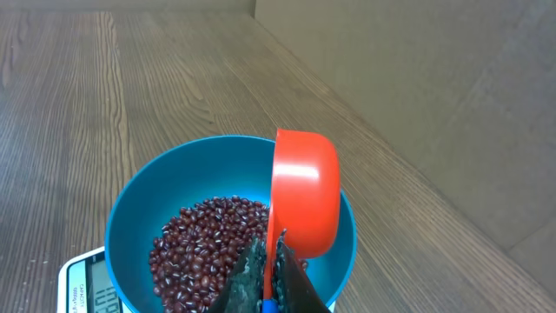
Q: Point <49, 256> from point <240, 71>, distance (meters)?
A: 0.439
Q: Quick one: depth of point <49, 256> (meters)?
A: 0.257
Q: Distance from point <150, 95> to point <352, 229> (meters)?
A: 0.410
